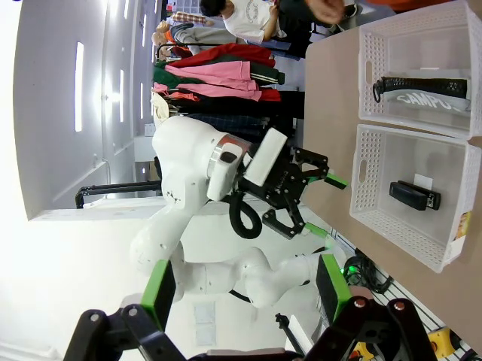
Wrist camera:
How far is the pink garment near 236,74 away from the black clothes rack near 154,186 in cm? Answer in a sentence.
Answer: The distance separating the pink garment near 236,74 and the black clothes rack near 154,186 is roughly 107.9 centimeters.
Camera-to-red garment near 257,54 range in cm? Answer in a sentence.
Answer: Along the camera's viewing axis, the red garment near 257,54 is 166.5 centimeters out.
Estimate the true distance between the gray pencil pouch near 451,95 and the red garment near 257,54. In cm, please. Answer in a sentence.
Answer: The Euclidean distance from the gray pencil pouch near 451,95 to the red garment near 257,54 measures 156.2 centimeters.
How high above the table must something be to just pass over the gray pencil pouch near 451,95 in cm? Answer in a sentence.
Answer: The top of the gray pencil pouch near 451,95 is 9.8 centimeters above the table.
